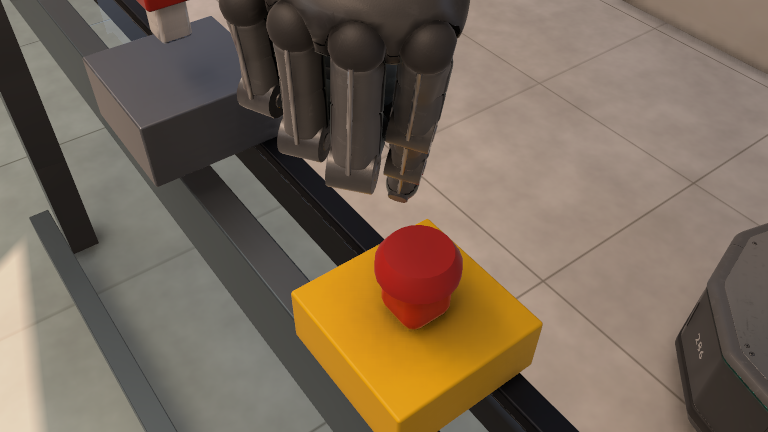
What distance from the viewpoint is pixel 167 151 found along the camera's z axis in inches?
21.46

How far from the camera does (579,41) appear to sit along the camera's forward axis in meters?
2.275

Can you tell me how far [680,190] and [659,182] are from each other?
5.4 centimetres

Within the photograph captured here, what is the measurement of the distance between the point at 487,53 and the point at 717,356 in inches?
51.57

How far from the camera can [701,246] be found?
1.643 m

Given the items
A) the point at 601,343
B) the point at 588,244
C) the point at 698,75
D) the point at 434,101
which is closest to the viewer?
the point at 434,101

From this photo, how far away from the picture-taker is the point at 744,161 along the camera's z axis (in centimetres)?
186.2

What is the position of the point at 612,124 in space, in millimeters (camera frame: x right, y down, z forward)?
(642, -257, 1967)

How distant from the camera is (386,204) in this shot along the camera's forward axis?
5.666 feet

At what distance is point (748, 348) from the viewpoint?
44.59 inches

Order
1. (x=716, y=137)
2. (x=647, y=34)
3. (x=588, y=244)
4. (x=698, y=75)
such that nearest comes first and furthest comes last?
(x=588, y=244) < (x=716, y=137) < (x=698, y=75) < (x=647, y=34)

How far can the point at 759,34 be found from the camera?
2123 millimetres

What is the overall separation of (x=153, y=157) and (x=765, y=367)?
39.64 inches

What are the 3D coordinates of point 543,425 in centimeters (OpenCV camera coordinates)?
(9.5, 12.5, 41.9)

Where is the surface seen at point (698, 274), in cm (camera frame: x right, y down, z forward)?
(71.0, 13.2, 158.2)

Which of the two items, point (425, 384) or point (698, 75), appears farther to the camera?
point (698, 75)

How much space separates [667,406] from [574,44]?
1300 mm

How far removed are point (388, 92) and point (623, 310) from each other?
133.6cm

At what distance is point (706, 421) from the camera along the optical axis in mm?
1226

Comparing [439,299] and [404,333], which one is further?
[404,333]

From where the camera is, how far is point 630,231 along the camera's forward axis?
1.674 meters

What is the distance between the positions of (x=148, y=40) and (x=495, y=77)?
163.5cm

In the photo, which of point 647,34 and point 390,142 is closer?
point 390,142
